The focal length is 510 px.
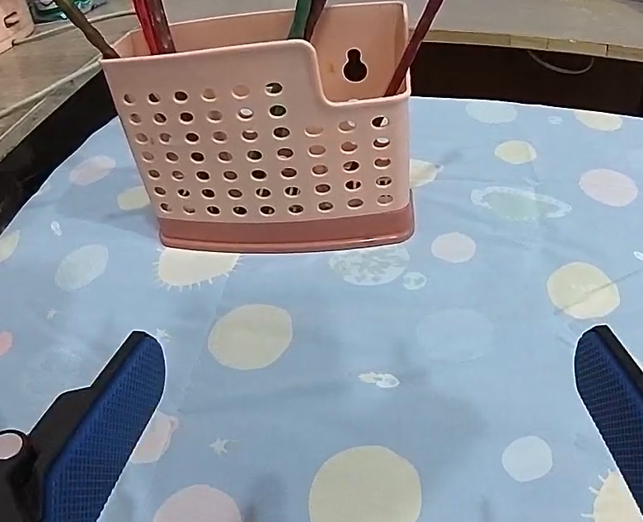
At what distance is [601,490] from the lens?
0.666 feet

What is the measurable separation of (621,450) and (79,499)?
94 millimetres

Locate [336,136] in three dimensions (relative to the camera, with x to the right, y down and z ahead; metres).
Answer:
(0.008, -0.072, 0.289)

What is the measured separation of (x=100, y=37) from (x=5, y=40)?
19.64 inches

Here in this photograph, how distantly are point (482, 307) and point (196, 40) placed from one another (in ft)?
0.83

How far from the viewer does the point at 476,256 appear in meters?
0.32

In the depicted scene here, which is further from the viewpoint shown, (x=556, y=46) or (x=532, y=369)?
(x=556, y=46)

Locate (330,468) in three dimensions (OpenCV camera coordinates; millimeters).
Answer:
(2, 103, 240)

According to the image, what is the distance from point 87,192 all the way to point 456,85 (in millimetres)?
461

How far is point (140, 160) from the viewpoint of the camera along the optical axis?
0.32 metres

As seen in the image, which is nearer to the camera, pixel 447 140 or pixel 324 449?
pixel 324 449

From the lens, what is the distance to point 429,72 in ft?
1.97

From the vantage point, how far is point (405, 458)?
0.24 m

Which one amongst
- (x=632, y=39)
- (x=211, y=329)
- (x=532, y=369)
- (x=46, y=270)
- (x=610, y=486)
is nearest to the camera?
(x=610, y=486)

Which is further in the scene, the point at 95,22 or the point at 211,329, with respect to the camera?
the point at 95,22

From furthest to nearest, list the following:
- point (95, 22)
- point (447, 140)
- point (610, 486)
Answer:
1. point (95, 22)
2. point (447, 140)
3. point (610, 486)

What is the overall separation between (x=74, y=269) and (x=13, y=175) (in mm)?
288

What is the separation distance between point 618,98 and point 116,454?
754mm

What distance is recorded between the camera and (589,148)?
38.8 cm

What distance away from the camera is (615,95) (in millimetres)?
615

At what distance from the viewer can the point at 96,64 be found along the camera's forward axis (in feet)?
1.61

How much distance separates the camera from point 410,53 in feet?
0.94

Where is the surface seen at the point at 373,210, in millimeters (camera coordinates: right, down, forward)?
(34, -33, 329)
